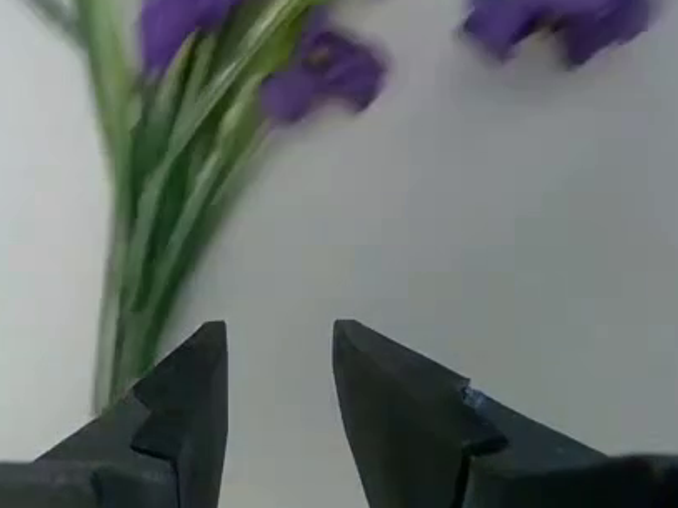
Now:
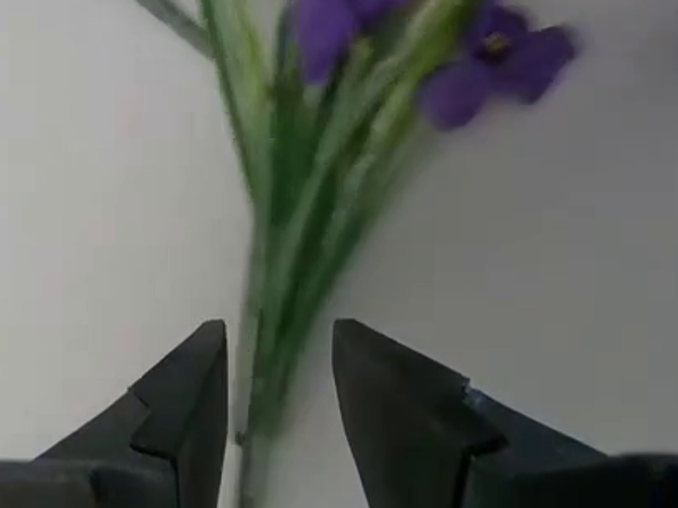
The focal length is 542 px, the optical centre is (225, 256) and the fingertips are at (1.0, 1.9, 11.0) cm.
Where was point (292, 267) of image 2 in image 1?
[150, 251]
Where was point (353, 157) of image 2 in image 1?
[205, 151]
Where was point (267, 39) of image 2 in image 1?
[129, 37]
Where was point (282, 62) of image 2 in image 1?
[141, 63]
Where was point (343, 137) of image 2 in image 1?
[193, 128]
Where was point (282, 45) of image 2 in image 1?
[141, 43]
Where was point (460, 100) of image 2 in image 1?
[290, 106]
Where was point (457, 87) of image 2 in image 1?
[287, 93]
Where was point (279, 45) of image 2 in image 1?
[138, 43]
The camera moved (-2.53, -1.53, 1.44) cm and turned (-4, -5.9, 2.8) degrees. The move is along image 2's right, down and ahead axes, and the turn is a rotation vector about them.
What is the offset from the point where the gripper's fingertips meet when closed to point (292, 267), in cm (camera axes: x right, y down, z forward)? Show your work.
Match in image 1: (150, 251)
Lens distortion: small
Without the rotation = (150, 251) rotated by (4, 5.9, -2.8) degrees = (205, 216)
Shift in x = 205 - 292 = -87 px
Pixels from centre = 205 - 225 = -20 px
Depth = (focal length * move right - pixels from centre * move ahead) / shift = (542 * (-2.53) - (-20) * 1.44) / (-87) = (-1371.26 - (-28.8)) / (-87) = -1342.46 / (-87) = 15.4 cm
Right of the camera = (x - centre x) * depth / focal length = (292 - 225) * 15.4 / 542 = 1.9 cm
Down from the camera = (y - centre y) * depth / focal length = (267 - 256) * 15.4 / 542 = 0.3 cm
From the fingertips = (right, down, depth) - fingertips = (1.9, 0.3, 15.4) - (1.0, 1.9, 11.0) = (0.9, -1.6, 4.4) cm
If I closed now, would that point be between the fingertips? no
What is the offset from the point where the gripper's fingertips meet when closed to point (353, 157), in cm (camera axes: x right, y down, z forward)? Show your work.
Match in image 1: (205, 151)
Lens distortion: small
Without the rotation = (205, 151) rotated by (4, 5.9, -2.8) degrees = (255, 111)
Shift in x = 255 - 353 = -98 px
Pixels from centre = 255 - 225 = 30 px
Depth = (focal length * move right - pixels from centre * move ahead) / shift = (542 * (-2.53) - 30 * 1.44) / (-98) = (-1371.26 - 43.2) / (-98) = -1414.46 / (-98) = 14.4 cm
Right of the camera = (x - centre x) * depth / focal length = (353 - 225) * 14.4 / 542 = 3.4 cm
Down from the camera = (y - centre y) * depth / focal length = (157 - 256) * 14.4 / 542 = -2.6 cm
From the fingertips = (right, down, depth) - fingertips = (3.4, -2.6, 14.4) - (1.0, 1.9, 11.0) = (2.4, -4.5, 3.4) cm
If I closed now, would that point be between the fingertips? no
